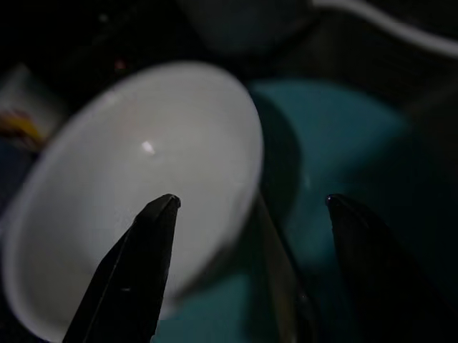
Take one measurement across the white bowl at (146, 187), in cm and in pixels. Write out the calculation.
Real size ≈ 14.2 cm
Opposite edges: (25, 325), (239, 82)
Apparent size = √((239 − 25)² + (325 − 82)²) = 324 px
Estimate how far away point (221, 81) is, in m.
0.146
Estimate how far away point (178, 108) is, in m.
0.176
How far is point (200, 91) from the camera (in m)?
0.161
